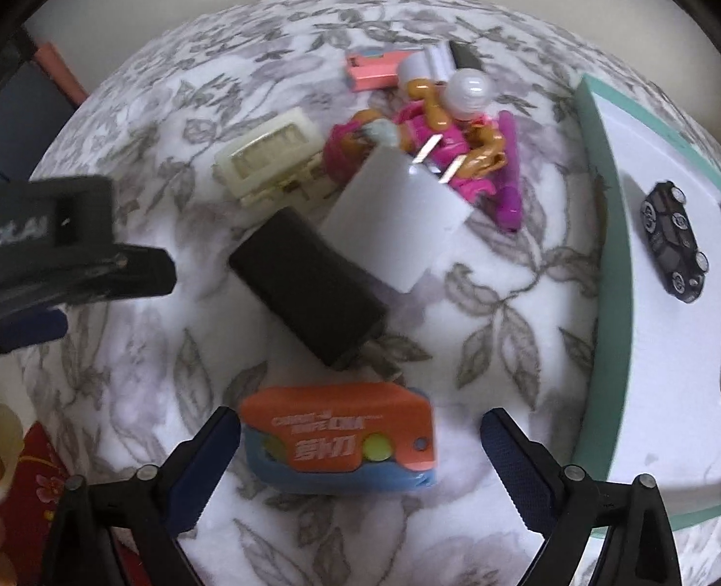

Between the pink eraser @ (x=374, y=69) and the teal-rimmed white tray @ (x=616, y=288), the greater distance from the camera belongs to the pink eraser.
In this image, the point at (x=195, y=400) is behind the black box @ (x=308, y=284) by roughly 31 mm.
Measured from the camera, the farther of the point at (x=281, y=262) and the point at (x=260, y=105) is the point at (x=260, y=105).
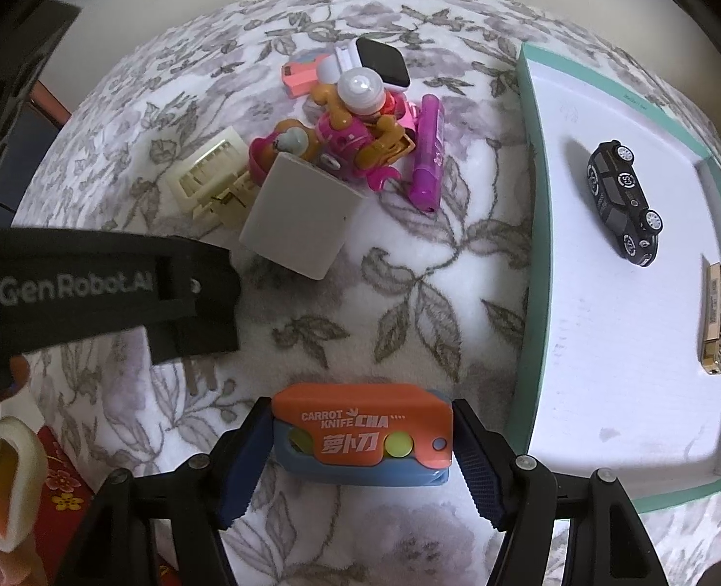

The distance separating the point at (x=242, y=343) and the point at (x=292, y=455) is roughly 63 mm.
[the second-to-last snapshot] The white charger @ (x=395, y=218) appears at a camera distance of 100 mm.
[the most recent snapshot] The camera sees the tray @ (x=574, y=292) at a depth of 122 mm.
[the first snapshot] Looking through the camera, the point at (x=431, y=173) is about 94 mm away.
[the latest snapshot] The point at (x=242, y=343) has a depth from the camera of 140 mm.
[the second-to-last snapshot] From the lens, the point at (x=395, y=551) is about 91 mm away.
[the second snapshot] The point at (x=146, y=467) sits 126 mm from the camera.
